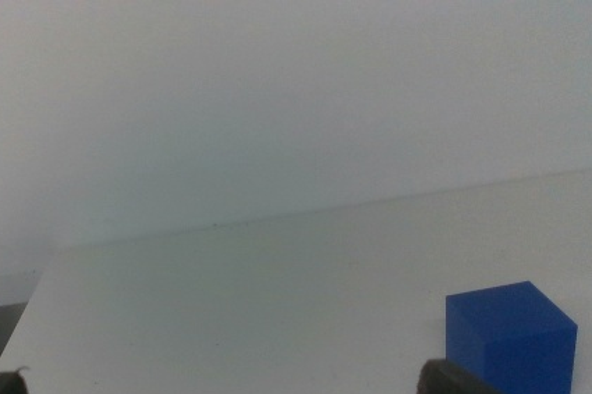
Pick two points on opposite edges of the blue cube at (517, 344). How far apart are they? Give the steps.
Actual span ≈ 6.9 cm
Opposite edges: (446, 344), (575, 344)
Span in the image = 575 - 446 = 129 px
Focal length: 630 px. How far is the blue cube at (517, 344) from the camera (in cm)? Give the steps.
Depth = focal length × actual span / span in the image = 630 × 6.9 / 129 = 33.7 cm
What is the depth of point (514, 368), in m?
0.34
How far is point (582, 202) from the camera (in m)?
0.55
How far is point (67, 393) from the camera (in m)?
0.44
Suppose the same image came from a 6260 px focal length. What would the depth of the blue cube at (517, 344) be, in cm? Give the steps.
Depth = focal length × actual span / span in the image = 6260 × 6.9 / 129 = 334.8 cm
